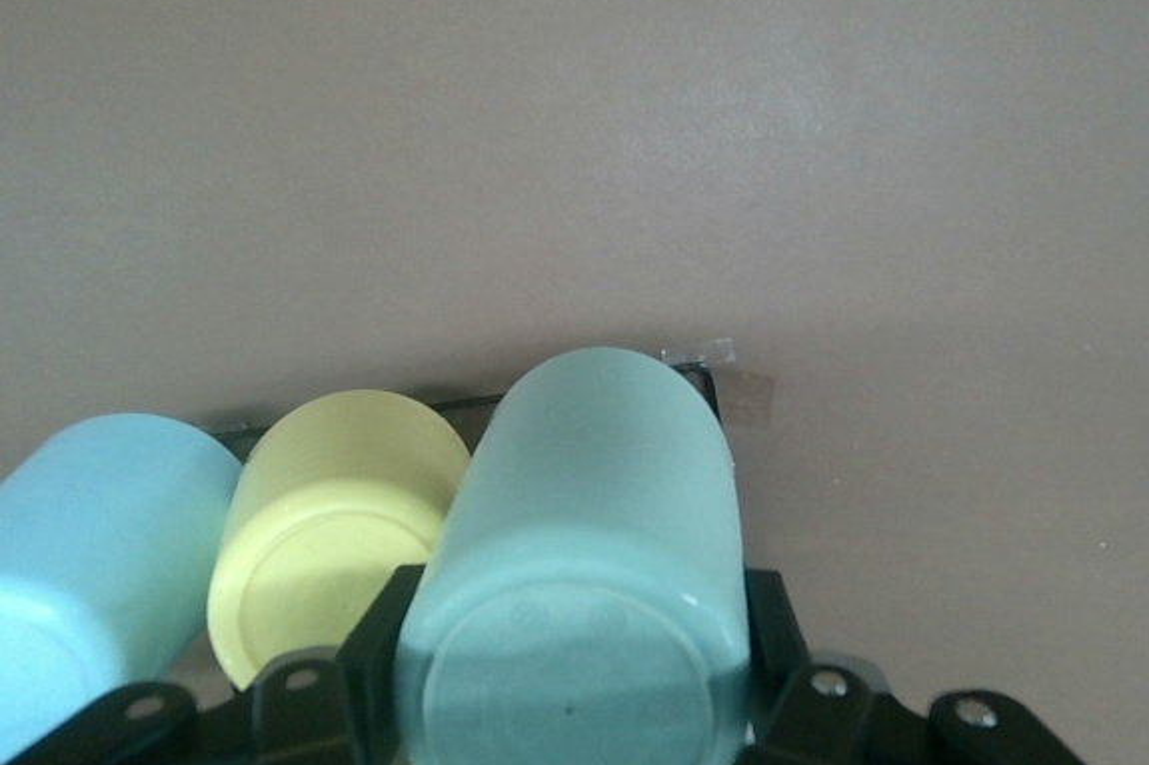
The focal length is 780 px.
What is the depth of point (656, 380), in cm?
19.4
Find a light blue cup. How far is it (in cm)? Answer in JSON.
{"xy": [100, 532], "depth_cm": 19.3}
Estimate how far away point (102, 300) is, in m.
0.328
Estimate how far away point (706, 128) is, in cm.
31.8
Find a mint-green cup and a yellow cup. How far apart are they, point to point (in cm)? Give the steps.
Mint-green cup: pixel (580, 542), depth ≈ 12.2 cm
Yellow cup: pixel (330, 542), depth ≈ 18.6 cm
Difference in the image plane ≈ 6.8 cm
Depth difference = 18.6 - 12.2 = 6.4 cm
Total distance = √(difference in the image plane² + depth difference²) = √(6.8² + 6.4²) = 9.3 cm
